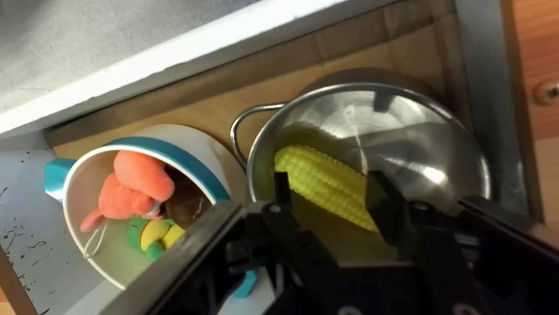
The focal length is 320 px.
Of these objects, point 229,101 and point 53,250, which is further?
point 53,250

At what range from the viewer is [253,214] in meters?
0.12

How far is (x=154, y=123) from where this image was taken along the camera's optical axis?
0.830ft

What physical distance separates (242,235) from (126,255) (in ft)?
0.61

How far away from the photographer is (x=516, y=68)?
0.10 m

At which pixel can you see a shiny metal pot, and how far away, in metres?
(419, 144), 0.183 metres

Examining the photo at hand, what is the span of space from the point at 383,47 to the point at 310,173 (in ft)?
0.28

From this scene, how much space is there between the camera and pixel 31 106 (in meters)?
0.19

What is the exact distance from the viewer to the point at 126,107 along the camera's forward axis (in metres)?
0.26

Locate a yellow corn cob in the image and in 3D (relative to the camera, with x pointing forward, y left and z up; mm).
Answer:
(323, 181), at (195, -27, -15)

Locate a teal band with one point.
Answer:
(174,152)

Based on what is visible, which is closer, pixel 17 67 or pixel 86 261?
pixel 86 261

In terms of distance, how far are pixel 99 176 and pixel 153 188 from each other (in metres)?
0.06

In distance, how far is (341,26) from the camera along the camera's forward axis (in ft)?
0.61

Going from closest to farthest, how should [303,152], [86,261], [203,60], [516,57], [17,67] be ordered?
[516,57], [203,60], [303,152], [86,261], [17,67]

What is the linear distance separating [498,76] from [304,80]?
0.361 feet

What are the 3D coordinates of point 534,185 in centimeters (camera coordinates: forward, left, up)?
(10.7, -8.6, -0.9)

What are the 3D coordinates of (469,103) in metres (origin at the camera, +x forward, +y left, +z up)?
(0.176, -0.105, 0.030)

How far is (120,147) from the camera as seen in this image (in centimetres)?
19.3

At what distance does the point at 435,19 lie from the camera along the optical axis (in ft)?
0.55
